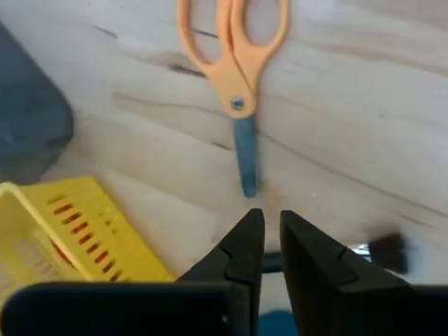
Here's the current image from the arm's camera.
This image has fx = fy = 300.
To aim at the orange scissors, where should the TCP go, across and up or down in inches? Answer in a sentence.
You'd go 0.6 in left and 1.9 in up.

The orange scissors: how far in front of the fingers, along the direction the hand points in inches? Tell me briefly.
Looks like 2.6 in.

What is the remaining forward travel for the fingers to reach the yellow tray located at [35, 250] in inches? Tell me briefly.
4.2 in from the fingertips.

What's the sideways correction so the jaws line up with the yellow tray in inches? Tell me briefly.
Just about 7.0 in left.

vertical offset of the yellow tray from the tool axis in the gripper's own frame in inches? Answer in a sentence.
You need 3.5 in down.

